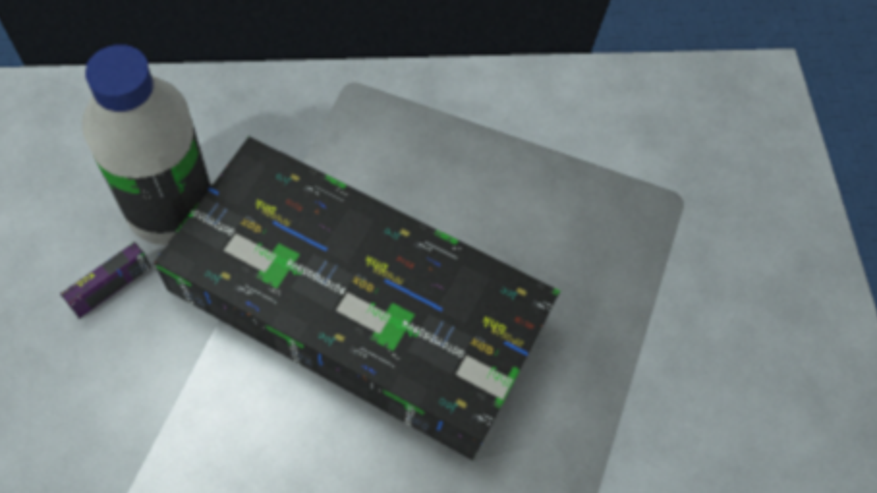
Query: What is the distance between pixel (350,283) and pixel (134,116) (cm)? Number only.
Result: 14.0
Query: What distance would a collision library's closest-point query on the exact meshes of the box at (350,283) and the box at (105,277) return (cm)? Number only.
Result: 1.7
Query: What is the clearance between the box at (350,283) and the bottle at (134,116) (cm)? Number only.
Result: 0.5
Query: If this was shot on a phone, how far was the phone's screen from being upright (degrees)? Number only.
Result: 63
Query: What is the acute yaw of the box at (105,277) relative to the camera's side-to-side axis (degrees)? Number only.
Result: 43
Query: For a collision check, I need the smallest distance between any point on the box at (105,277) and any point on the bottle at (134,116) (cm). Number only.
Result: 1.0
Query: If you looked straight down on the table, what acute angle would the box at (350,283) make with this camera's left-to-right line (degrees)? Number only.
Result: 28
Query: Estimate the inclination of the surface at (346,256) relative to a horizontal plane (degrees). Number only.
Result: 0
